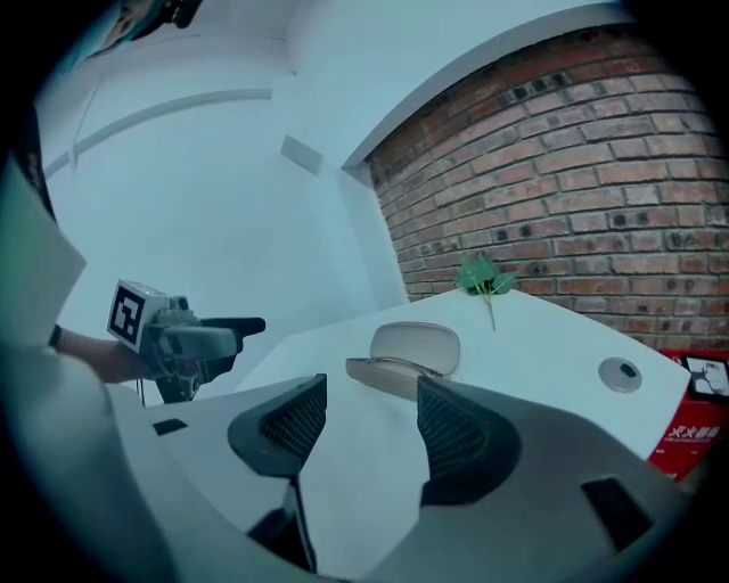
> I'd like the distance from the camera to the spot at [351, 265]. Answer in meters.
Around 0.862 meters.
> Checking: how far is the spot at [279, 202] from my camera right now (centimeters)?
71.1 centimeters.
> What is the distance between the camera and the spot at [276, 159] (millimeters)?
Depth: 688 millimeters.
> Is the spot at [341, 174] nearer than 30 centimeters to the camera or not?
no
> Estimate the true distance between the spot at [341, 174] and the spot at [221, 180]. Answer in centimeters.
The distance is about 56.9 centimeters.
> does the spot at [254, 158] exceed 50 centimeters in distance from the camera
yes
